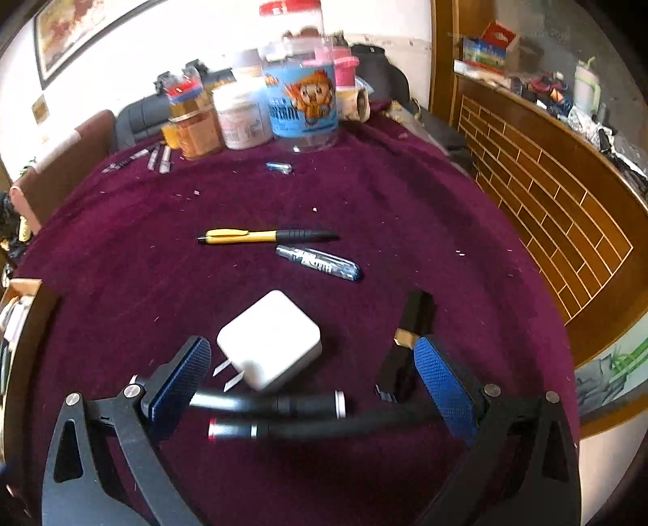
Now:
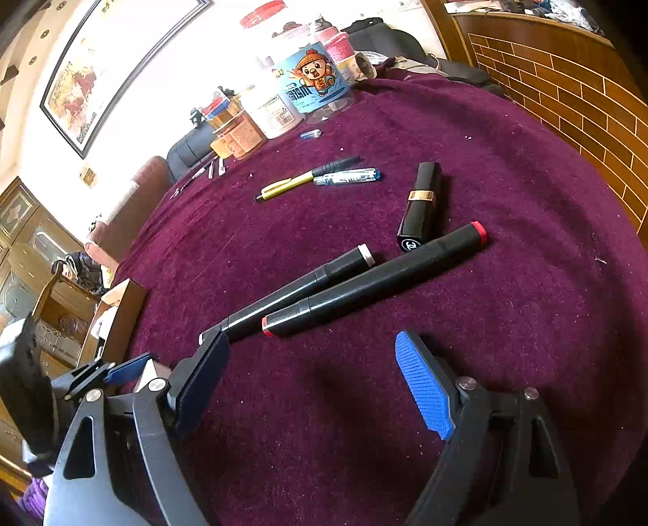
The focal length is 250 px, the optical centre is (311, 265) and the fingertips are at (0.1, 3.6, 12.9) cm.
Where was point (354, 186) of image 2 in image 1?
[325, 277]
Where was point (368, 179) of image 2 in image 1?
[345, 276]
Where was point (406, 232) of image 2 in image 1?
[384, 387]
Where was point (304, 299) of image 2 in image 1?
[261, 420]
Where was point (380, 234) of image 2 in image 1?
[350, 361]
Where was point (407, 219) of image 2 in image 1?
[386, 369]
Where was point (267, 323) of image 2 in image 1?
[214, 428]
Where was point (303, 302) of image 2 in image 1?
[260, 423]
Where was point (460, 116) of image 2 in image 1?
[454, 219]
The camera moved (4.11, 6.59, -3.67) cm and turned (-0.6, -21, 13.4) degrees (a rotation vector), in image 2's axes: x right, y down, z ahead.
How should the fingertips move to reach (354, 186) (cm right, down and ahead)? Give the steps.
Match in image 1: (325, 277)
Lens distortion: small
With the camera's turn undone = (325, 277) rotated by (0.6, 21, -13.4) degrees = (425, 260)
Disparity in y = 260 - 186 = 74 px
Pixels from centre = 260 - 265 = -5 px
Depth = (focal length * move down - pixels from centre * move ahead) / disparity = (250 * 6.59 - (-5) * (-3.67)) / 74 = (1647.5 - 18.35) / 74 = 1629.15 / 74 = 22.0 cm
Right of the camera: about 4.0 cm
Down from the camera: about -7.3 cm
From the fingertips = (right, down, depth) - fingertips = (4.0, -7.3, 22.0) - (0.1, 3.6, 12.9) = (3.9, -10.9, 9.1) cm
Would the fingertips close on that exact spot? no
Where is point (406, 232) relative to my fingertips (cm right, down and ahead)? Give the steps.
Match in image 1: (384, 387)
Lens distortion: too large to triangulate
Depth by eye: about 13.7 cm
Right of the camera: about 5.5 cm
Down from the camera: about -1.9 cm
From the fingertips = (right, down, depth) - fingertips = (5.5, -1.9, 13.7) - (0.1, 3.6, 12.9) = (5.4, -5.5, 0.8) cm
Would the fingertips close on that exact spot? no
